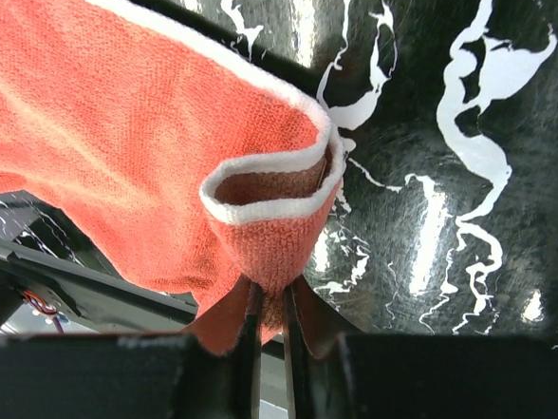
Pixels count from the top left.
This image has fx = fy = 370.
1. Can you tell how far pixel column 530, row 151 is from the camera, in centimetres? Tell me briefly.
The estimated depth of pixel column 530, row 151 from the camera is 11 centimetres.
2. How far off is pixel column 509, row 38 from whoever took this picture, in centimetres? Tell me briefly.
In camera coordinates, pixel column 509, row 38 has a depth of 9 centimetres.
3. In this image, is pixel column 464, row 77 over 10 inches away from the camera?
nope
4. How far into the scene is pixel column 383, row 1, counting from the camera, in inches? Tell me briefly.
Pixel column 383, row 1 is at a depth of 4 inches.
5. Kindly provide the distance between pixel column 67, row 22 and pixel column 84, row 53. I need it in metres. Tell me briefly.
From pixel column 67, row 22 to pixel column 84, row 53 it is 0.01 metres.
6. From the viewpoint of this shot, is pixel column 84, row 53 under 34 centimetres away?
yep
